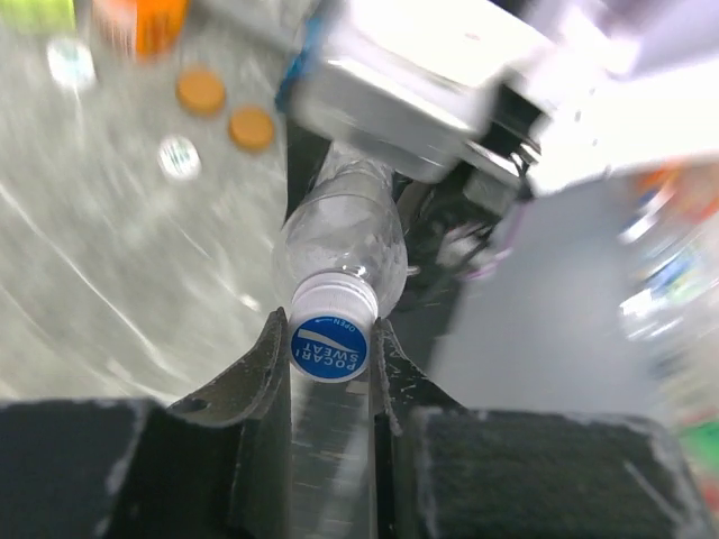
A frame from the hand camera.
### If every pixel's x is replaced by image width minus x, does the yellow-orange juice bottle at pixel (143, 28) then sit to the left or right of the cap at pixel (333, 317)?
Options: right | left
right

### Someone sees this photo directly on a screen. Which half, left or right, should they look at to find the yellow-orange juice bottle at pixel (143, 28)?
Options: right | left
left

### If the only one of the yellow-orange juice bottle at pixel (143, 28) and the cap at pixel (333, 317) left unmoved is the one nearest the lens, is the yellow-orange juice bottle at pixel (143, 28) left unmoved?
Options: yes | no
no

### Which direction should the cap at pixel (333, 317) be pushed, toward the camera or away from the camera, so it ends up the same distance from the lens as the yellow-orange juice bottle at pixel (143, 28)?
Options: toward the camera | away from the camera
away from the camera

